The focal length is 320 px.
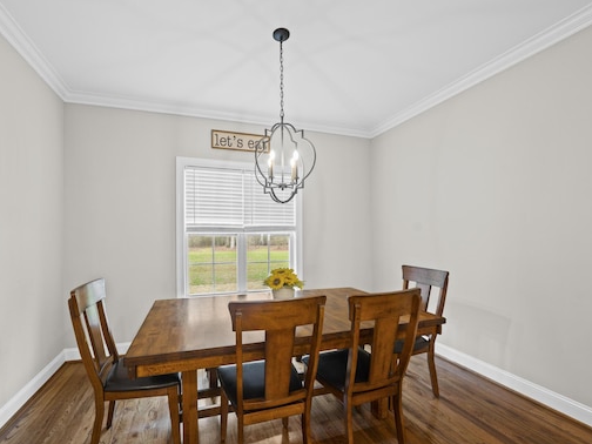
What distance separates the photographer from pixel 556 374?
8.11ft

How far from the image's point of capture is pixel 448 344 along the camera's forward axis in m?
3.35

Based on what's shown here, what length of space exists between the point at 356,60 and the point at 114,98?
245 centimetres

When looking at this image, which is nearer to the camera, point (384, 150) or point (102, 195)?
point (102, 195)

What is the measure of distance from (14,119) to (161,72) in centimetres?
121

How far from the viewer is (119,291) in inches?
125

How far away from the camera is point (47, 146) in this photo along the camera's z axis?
2.71m

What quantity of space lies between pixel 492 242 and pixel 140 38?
3.37m

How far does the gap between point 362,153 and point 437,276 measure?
2.37 m

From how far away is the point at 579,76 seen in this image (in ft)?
7.93

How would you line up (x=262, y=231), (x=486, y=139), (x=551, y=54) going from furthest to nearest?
(x=262, y=231) → (x=486, y=139) → (x=551, y=54)

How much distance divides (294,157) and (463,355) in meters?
2.54

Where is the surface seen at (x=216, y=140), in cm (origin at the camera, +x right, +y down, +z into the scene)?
(-95, -96, 367)

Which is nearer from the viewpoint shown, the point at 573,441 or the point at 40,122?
the point at 573,441

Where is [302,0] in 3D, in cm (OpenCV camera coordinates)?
(3, -140, 204)

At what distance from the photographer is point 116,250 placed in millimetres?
3189

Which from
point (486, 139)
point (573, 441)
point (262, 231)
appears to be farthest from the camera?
point (262, 231)

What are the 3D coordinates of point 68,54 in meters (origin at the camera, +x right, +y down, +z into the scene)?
(-1.87, -1.37, 2.47)

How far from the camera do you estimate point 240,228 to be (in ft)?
12.5

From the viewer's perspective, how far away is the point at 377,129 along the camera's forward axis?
4.43 metres

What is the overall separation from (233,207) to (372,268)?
6.96 feet

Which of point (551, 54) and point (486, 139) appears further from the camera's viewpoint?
point (486, 139)

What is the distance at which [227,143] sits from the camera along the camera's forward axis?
12.2 feet
